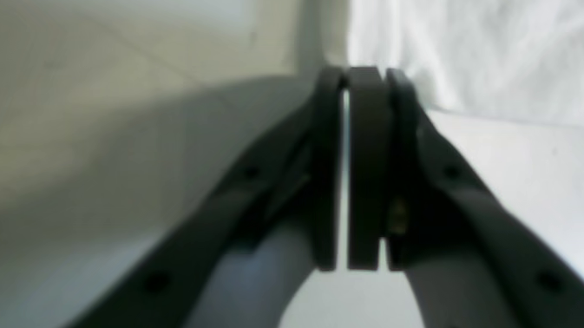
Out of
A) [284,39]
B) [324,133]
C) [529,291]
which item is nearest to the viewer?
[529,291]

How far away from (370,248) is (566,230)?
0.086 metres

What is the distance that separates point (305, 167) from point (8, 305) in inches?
2.38

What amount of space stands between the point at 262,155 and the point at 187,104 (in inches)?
1.08

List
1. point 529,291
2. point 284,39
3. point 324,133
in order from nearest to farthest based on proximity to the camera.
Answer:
1. point 529,291
2. point 324,133
3. point 284,39

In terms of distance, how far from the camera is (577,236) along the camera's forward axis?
0.474 feet

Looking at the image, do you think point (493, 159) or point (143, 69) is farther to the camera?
point (493, 159)

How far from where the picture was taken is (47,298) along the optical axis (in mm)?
99

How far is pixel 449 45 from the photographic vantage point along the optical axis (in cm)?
12.8

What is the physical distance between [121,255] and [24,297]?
0.017 meters

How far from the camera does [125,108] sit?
0.337 ft

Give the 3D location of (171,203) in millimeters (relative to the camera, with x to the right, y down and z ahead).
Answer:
(-25, 8, 105)

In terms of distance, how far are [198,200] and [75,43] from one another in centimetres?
4.0

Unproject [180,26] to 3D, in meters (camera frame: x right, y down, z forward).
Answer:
(-0.024, -0.030, 0.106)

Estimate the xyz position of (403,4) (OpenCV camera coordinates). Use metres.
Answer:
(0.030, -0.043, 0.123)

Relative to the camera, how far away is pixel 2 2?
0.316 feet

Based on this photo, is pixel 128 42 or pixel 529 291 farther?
pixel 128 42

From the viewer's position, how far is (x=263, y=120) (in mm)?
111

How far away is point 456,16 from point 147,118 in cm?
8.8

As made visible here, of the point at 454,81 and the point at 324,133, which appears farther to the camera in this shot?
the point at 454,81

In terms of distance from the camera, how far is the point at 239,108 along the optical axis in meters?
0.109

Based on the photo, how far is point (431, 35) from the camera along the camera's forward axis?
0.414 feet

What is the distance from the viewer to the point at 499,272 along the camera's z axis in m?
0.062
